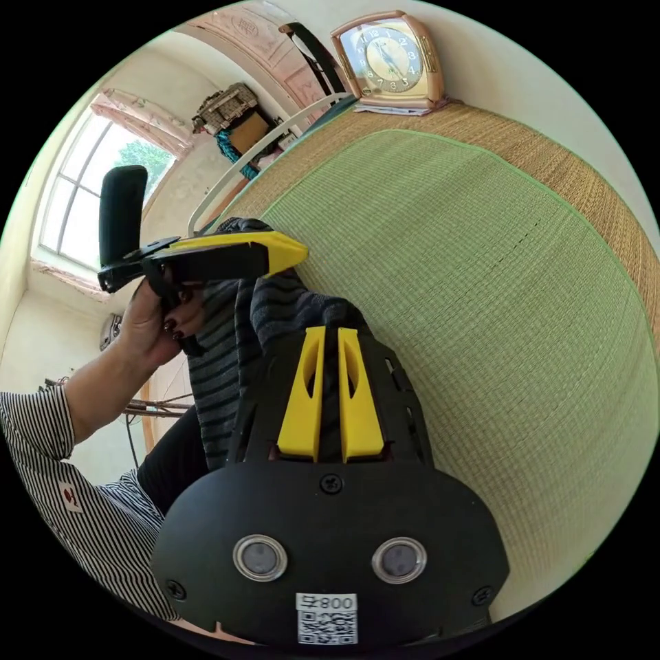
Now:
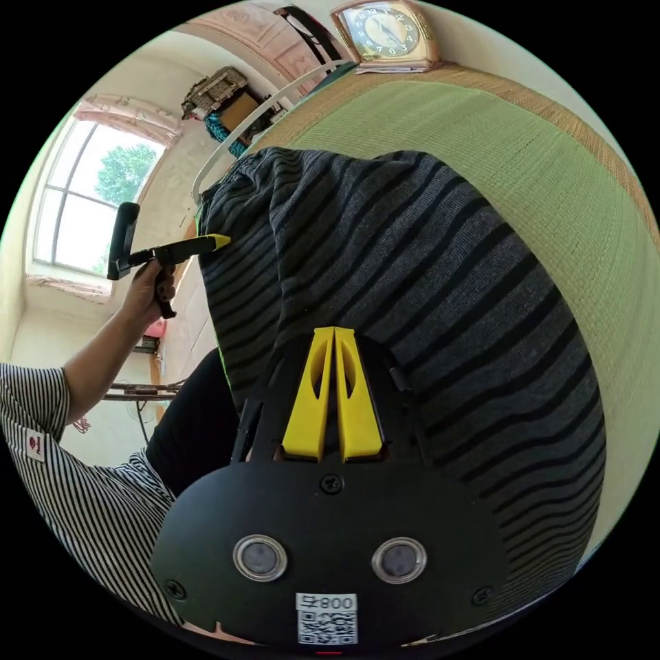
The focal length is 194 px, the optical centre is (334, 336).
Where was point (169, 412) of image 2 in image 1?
[157, 447]
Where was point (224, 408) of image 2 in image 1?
[203, 456]
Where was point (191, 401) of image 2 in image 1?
[175, 445]
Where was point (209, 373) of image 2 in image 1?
[192, 425]
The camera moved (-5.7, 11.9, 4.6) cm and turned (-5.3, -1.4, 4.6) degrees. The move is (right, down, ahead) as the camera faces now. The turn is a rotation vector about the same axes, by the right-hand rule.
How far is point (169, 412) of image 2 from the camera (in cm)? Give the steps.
Same point in image 1: (157, 447)
Lens distortion: too large to triangulate
Estimated depth ≈ 29.3 cm
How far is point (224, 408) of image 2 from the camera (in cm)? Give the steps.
Same point in image 1: (203, 456)
Lens distortion: too large to triangulate
Estimated depth ≈ 29.1 cm
